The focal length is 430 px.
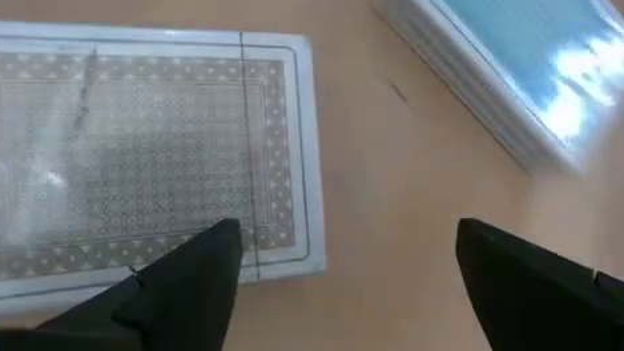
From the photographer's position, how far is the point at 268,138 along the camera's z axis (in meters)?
0.12

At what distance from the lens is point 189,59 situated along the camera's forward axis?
0.352ft

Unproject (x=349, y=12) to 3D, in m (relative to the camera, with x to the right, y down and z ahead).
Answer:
(0.011, -0.047, 0.122)

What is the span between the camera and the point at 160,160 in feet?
0.35

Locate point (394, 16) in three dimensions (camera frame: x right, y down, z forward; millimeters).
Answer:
(24, -47, 126)

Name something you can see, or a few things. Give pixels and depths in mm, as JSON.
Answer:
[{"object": "card", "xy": [116, 154], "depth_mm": 103}]

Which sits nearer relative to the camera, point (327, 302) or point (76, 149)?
point (76, 149)

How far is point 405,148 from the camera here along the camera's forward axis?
0.13 m

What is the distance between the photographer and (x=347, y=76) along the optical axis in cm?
12.3

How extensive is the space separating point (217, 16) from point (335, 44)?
3.3 centimetres

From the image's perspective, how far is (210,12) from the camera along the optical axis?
0.11 m

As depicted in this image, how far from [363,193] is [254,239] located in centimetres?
3.5

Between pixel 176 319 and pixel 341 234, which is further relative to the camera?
pixel 341 234

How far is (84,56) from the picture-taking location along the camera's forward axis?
9.9 centimetres

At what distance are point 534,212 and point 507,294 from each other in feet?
0.25

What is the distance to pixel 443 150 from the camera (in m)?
0.14

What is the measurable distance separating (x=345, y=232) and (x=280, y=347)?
0.121 feet

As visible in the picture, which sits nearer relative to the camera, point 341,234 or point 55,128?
point 55,128
